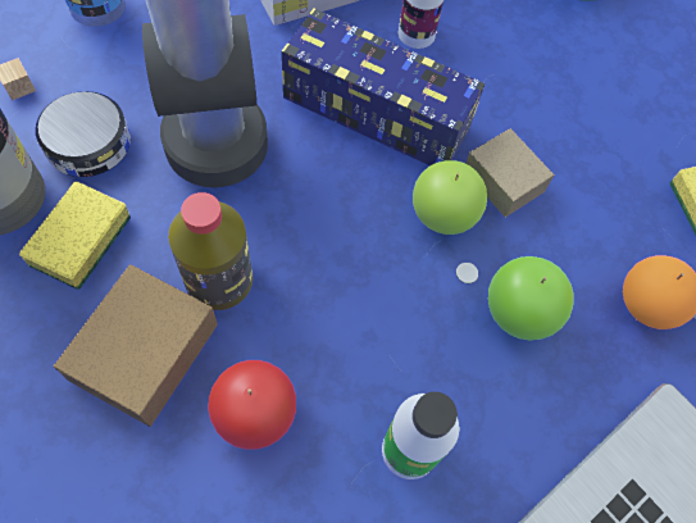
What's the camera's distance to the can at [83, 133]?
Its depth is about 69.8cm.
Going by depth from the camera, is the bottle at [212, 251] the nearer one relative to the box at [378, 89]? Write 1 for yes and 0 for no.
1
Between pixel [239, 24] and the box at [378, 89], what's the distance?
The distance is about 15.5cm.
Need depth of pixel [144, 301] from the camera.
It's roughly 61.7cm from the lens.
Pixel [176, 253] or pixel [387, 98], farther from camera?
Pixel [387, 98] lies farther out.
